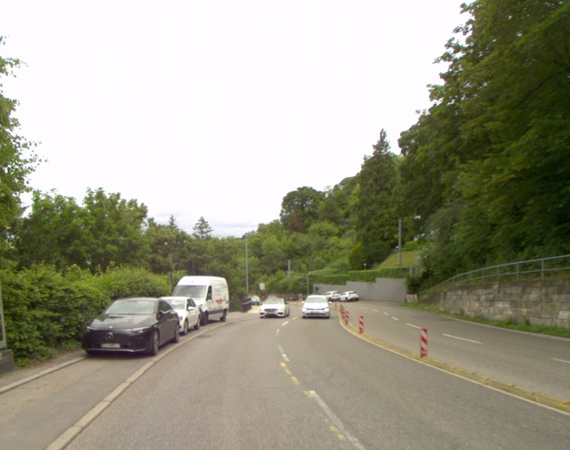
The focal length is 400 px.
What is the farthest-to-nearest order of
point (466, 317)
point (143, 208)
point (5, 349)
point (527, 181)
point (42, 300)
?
point (143, 208) > point (466, 317) > point (527, 181) > point (42, 300) > point (5, 349)

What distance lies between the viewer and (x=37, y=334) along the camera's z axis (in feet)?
26.5

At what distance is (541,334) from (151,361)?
14.7 meters

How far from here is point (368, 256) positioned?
8426cm

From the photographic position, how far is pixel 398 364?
960cm

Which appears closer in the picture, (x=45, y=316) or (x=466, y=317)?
(x=45, y=316)

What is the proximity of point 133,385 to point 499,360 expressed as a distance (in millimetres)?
8861

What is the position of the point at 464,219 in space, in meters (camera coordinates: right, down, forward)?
(10.92, -0.01, 29.53)

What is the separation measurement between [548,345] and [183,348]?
1171 cm

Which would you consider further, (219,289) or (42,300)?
(219,289)

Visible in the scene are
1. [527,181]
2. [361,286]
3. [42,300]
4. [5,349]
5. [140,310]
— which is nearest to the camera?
[5,349]

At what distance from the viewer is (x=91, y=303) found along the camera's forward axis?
1139 cm

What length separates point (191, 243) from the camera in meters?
48.1

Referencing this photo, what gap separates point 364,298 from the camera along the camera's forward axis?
64177 millimetres

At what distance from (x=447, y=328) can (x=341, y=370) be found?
13221 mm

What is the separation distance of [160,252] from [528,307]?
37059mm

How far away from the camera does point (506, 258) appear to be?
2523 cm

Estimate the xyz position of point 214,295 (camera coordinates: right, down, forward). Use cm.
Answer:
(-384, 366, 2088)

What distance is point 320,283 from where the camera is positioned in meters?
80.2

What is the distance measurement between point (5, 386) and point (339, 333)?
42.8ft

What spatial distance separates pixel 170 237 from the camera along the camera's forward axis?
149 feet

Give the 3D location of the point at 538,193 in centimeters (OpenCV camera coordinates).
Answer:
(1186, -117, 2364)
